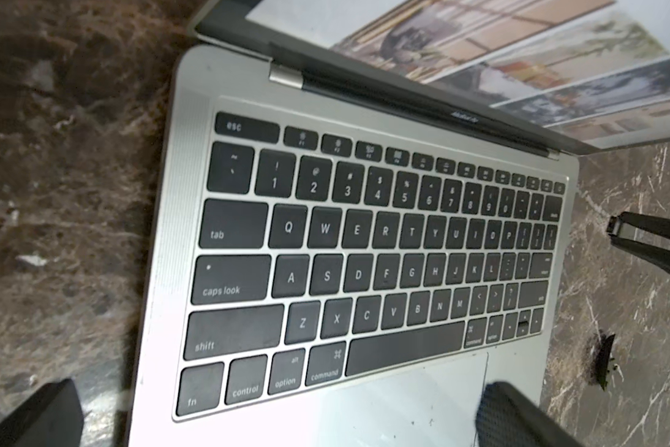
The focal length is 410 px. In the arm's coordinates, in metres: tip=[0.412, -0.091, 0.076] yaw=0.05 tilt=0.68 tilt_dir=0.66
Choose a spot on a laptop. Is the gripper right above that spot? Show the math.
Laptop: pixel (499, 4)
Spot straight below the gripper: (187, 314)
Gap right in the image ≈ 0.067 m
Gap up in the image ≈ 0.092 m
Image right, in the arm's axes = (cos(yaw), sin(yaw)) = (cos(0.05), sin(0.05)) = (0.999, 0.050)
Image up, in the arm's axes = (-sin(yaw), cos(yaw)) = (-0.050, 0.999)
Move = gap right * image right + gap up * image up = 0.067 * (0.999, 0.050) + 0.092 * (-0.050, 0.999) = (0.062, 0.095) m
Goal = tip + move = (0.412, -0.091) + (0.062, 0.095) = (0.474, 0.004) m
Length of the move = sqrt(0.062^2 + 0.095^2) = 0.113 m
Lined up (within 0.02 m)? 0.113 >= 0.02, so no
